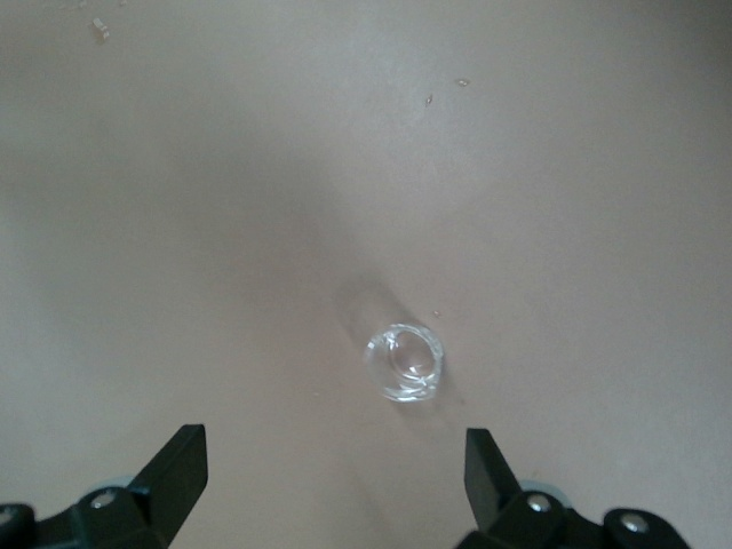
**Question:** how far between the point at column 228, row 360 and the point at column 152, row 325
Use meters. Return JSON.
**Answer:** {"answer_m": 0.080}

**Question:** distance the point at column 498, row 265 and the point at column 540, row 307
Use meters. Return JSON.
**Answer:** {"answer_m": 0.041}

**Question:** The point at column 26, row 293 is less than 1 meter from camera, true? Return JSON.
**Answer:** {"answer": true}

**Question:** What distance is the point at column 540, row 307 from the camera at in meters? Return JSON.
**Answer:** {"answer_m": 0.315}

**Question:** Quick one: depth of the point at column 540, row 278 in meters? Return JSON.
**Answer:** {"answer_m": 0.316}

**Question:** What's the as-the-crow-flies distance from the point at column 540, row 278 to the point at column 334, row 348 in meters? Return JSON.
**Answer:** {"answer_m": 0.163}

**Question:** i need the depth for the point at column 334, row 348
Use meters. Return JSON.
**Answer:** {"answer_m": 0.348}

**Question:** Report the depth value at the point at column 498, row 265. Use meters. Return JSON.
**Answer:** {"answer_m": 0.324}

